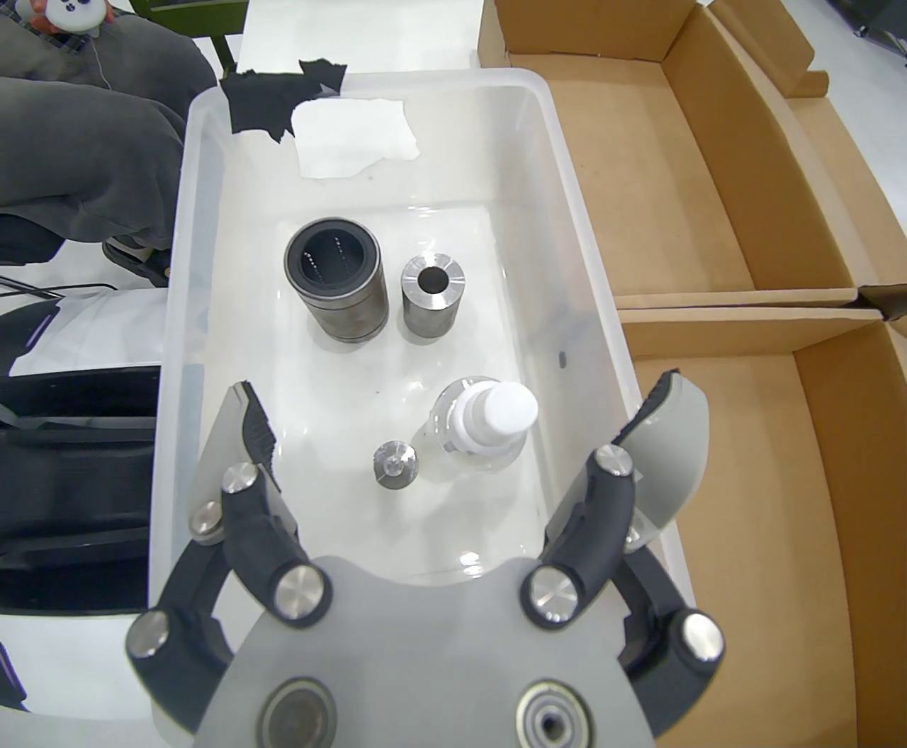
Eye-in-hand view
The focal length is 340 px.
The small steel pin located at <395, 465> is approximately 24 mm in width.
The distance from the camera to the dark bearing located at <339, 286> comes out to 178 mm.
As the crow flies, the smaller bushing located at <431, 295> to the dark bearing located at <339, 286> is 53 mm.
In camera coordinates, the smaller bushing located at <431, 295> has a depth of 201 mm.
